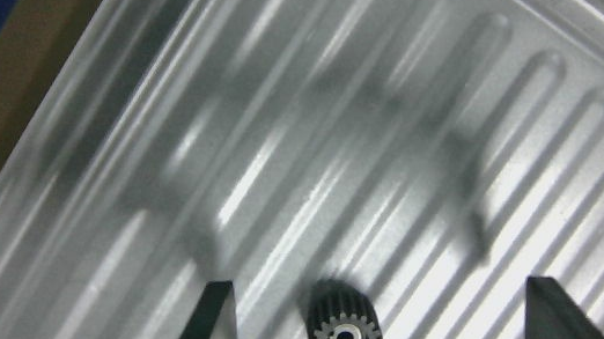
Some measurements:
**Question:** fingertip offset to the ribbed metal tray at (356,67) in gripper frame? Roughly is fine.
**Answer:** The displacement from the fingertips to the ribbed metal tray in the end-effector frame is 1 centimetre left, 7 centimetres up and 0 centimetres back.

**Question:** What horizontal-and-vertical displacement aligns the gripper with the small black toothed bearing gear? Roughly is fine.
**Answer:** Aligning the claw with the small black toothed bearing gear in the gripper's frame takes 1 centimetre left and 1 centimetre down.

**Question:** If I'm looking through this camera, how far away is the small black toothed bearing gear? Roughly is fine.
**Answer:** Along the camera's viewing axis, the small black toothed bearing gear is 15 centimetres out.

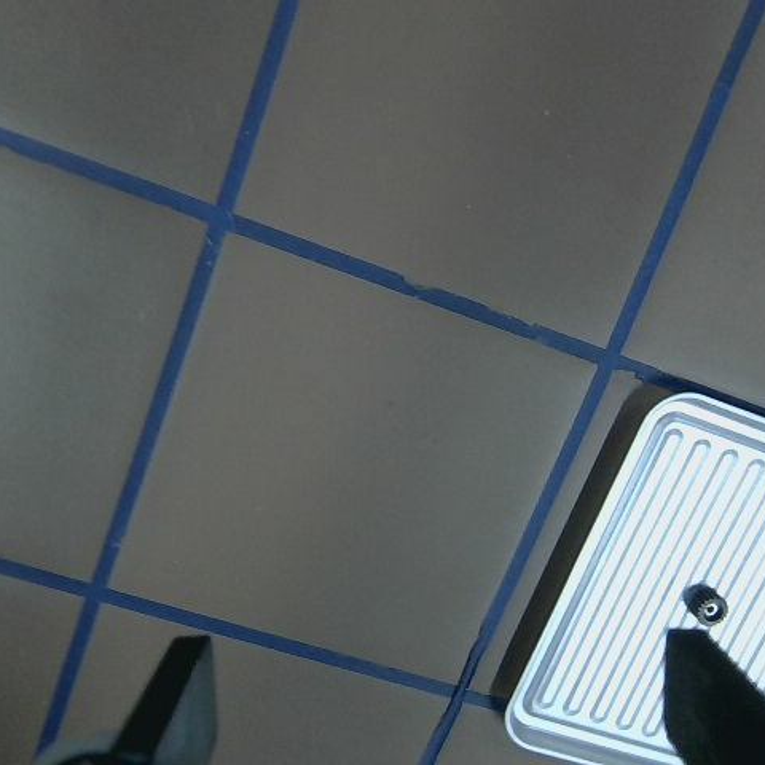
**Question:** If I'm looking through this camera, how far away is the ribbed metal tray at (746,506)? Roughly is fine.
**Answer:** Along the camera's viewing axis, the ribbed metal tray is 47 centimetres out.

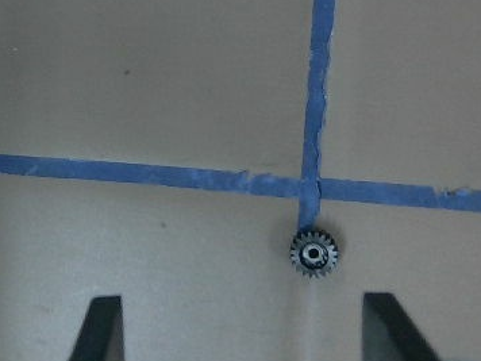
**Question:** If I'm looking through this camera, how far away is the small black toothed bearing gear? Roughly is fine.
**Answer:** Along the camera's viewing axis, the small black toothed bearing gear is 29 centimetres out.

